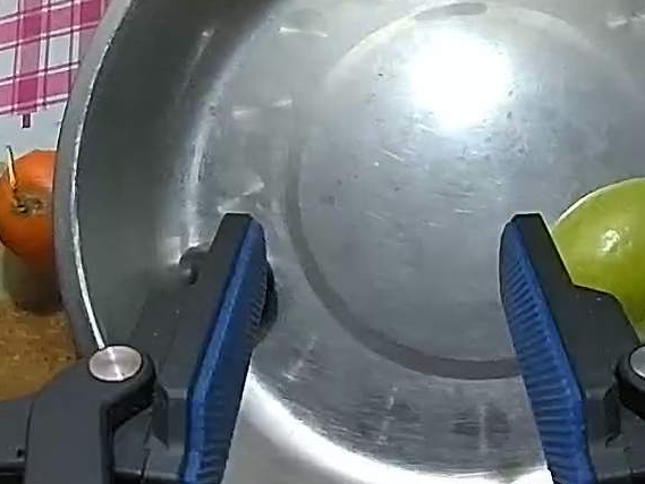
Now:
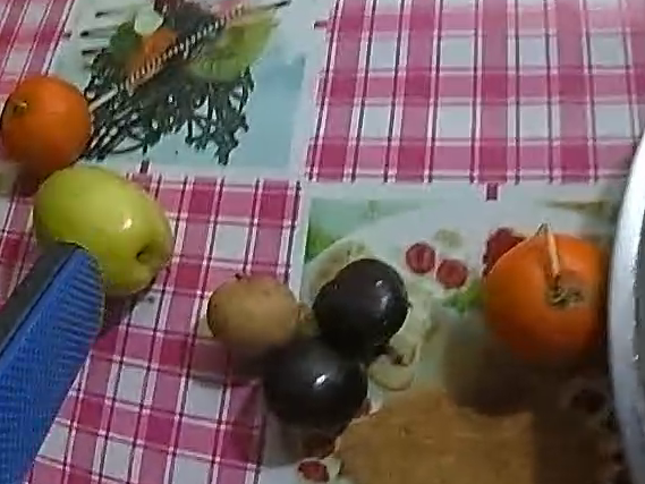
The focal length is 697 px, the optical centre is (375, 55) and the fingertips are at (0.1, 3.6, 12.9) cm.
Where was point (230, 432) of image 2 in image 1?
out of view
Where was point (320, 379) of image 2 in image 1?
out of view
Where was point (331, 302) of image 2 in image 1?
out of view
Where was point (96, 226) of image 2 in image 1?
out of view
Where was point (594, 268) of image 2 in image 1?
[52, 177]
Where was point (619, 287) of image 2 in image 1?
[60, 191]
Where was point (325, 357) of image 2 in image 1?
out of view
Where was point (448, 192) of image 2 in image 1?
out of view
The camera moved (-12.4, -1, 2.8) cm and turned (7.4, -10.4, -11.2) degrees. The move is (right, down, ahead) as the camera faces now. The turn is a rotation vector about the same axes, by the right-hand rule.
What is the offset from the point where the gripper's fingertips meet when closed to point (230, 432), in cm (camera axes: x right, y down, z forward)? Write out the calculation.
Match in image 1: out of view, so can't triangulate
Estimated depth ≈ 18.5 cm
Right of the camera ≈ -4.4 cm
Down from the camera ≈ 11.4 cm
From the fingertips = (right, down, depth) - fingertips = (-4.4, 11.4, 18.5) - (0.1, 3.6, 12.9) = (-4.5, 7.8, 5.6) cm
Is that point where the fingertips would close? no
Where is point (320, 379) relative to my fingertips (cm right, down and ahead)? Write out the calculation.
Match in image 1: out of view, so can't triangulate
Estimated depth ≈ 17.1 cm
Right of the camera ≈ -1.5 cm
Down from the camera ≈ 8.6 cm
From the fingertips = (right, down, depth) - fingertips = (-1.5, 8.6, 17.1) - (0.1, 3.6, 12.9) = (-1.6, 5.0, 4.2) cm
Is that point where the fingertips would close? no
